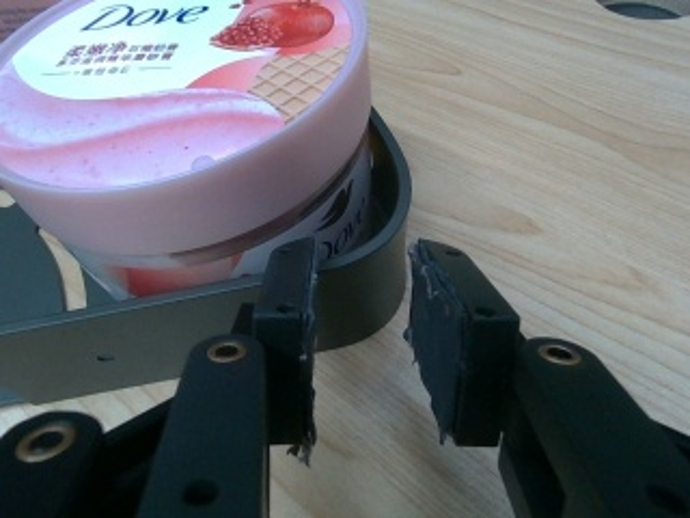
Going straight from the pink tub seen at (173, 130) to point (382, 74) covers 14.9 cm.
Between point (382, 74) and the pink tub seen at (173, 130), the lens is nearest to the pink tub seen at (173, 130).
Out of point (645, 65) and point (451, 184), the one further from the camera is point (645, 65).
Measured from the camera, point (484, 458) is 11.9 cm away.
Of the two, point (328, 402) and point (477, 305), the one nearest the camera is point (477, 305).
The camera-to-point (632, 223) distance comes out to 15.8 cm.
